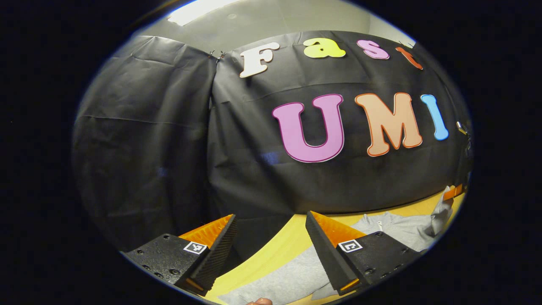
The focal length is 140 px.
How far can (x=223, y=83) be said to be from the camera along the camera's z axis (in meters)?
0.71

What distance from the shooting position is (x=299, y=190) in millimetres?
625

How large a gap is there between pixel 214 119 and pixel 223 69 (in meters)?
0.47

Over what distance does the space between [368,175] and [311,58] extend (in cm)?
74.3

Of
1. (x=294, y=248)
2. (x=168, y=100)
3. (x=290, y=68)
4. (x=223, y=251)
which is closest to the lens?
(x=223, y=251)

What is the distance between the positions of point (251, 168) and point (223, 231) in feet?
1.94

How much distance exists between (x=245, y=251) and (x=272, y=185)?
543 millimetres

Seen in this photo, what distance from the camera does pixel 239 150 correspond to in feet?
2.25

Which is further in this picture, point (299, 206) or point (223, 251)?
point (299, 206)

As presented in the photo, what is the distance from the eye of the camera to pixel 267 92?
640 millimetres

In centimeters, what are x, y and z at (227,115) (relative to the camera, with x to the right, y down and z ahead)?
(-24.1, -24.2, 69.1)

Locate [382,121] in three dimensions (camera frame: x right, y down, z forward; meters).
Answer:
(0.489, -0.164, 0.432)

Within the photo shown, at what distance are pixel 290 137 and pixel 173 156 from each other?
0.52 metres

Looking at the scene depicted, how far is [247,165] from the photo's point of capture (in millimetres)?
688

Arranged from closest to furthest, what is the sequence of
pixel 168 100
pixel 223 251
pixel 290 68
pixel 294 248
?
pixel 223 251, pixel 294 248, pixel 168 100, pixel 290 68

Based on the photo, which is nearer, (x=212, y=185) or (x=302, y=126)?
(x=302, y=126)

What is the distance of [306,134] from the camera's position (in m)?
0.58

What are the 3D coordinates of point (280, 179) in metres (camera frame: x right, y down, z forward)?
(0.047, 0.143, 0.653)

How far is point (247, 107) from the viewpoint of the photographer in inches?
26.57

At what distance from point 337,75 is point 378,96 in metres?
0.23

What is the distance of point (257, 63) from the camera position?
26.37 inches

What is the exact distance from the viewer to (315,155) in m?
0.57

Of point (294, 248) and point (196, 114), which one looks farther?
point (196, 114)
